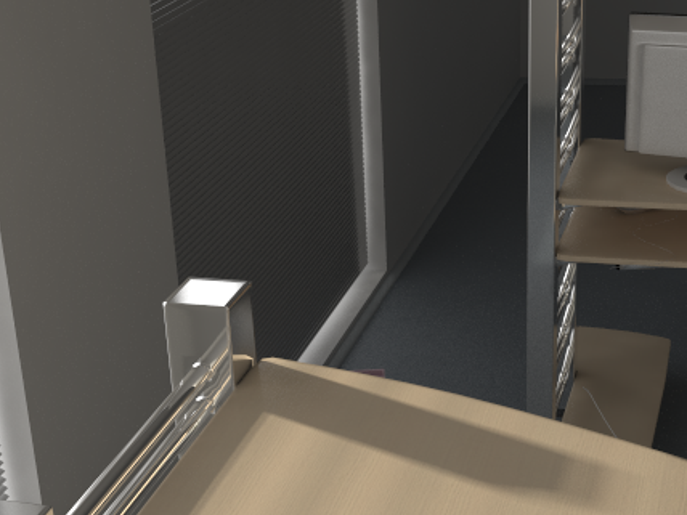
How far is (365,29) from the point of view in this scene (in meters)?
5.28

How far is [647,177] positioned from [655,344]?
3.11 feet

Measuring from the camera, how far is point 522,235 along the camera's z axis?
6.05 m

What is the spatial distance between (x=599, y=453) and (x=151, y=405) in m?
2.24

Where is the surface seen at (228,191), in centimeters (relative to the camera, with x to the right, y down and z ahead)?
(-33, -19, 406)

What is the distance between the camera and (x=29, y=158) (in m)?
2.78

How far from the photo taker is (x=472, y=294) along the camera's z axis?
548 centimetres

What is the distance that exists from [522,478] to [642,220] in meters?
2.85

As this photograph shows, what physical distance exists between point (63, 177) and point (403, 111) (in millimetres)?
2942

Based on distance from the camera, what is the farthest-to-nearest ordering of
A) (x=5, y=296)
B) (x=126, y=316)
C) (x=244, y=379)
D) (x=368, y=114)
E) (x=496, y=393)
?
(x=368, y=114) → (x=496, y=393) → (x=126, y=316) → (x=5, y=296) → (x=244, y=379)

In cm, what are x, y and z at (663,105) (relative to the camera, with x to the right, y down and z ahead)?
(84, -40, 382)

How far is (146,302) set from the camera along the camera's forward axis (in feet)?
11.0

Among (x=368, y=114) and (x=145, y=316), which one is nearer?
(x=145, y=316)

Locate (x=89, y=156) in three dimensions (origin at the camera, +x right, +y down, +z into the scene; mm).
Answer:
(-544, -216, 3034)

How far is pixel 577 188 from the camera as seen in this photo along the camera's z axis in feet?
12.5

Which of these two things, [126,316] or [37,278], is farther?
[126,316]

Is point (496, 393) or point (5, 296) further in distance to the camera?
point (496, 393)

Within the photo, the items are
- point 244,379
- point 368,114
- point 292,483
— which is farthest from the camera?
point 368,114

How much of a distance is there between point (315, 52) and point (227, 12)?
0.84m

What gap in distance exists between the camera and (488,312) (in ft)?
17.4

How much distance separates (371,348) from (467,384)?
1.46ft

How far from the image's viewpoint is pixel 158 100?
3.37 metres

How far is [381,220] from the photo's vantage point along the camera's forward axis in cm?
554
